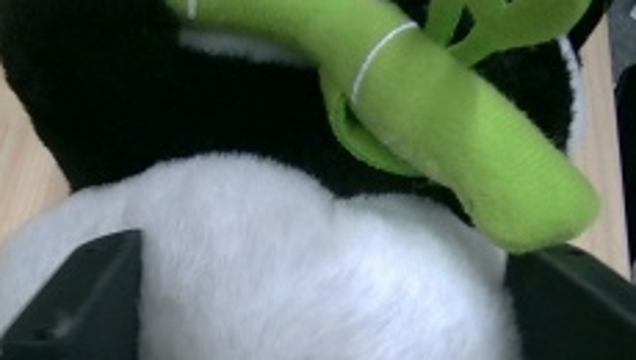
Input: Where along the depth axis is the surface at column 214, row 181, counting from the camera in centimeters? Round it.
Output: 9 centimeters
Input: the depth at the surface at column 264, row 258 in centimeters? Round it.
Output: 9 centimeters
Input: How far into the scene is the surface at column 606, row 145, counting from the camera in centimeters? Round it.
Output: 23 centimeters
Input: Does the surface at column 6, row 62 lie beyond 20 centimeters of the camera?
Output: no
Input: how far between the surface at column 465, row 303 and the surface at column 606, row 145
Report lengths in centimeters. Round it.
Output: 18 centimeters
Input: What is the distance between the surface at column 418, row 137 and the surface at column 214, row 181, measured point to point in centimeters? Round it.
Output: 3 centimeters
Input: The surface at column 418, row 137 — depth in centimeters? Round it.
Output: 9 centimeters
